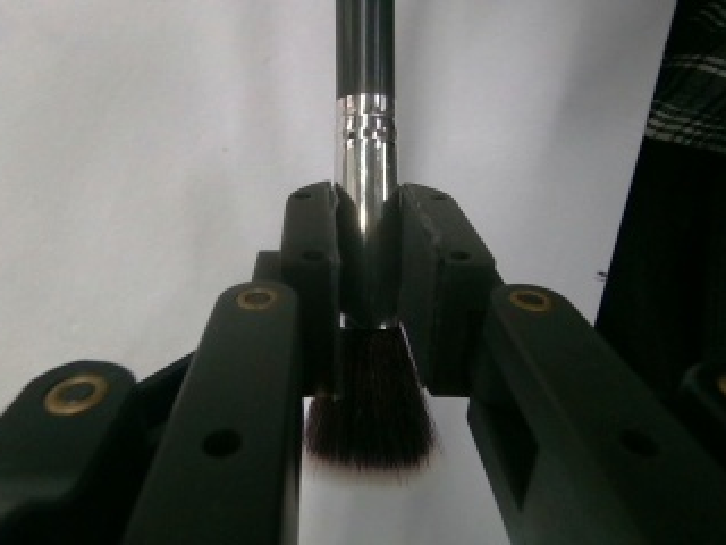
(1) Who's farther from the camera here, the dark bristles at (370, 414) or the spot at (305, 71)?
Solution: spot at (305, 71)
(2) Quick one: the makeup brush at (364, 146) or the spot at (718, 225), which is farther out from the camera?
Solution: spot at (718, 225)
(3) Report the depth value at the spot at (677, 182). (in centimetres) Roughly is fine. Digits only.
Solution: 22
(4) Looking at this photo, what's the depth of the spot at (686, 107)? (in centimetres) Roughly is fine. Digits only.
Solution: 23
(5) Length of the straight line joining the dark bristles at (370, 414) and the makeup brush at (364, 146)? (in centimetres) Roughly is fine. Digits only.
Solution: 5
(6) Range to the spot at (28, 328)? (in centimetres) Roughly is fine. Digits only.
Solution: 14
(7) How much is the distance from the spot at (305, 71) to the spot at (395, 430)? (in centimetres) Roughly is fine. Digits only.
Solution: 12
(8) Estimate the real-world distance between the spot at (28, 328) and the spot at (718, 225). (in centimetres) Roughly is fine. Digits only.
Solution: 25
